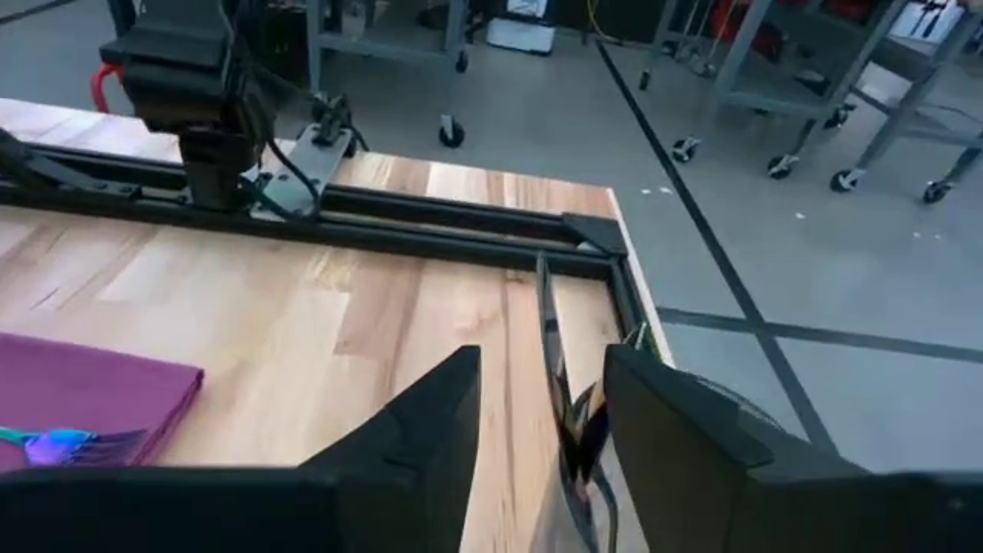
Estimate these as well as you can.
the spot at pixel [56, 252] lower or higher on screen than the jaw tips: Higher
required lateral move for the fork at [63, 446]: Left
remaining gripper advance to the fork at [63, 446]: 12.0 cm
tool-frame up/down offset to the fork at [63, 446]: 12.2 cm down
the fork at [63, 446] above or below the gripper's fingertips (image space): Below
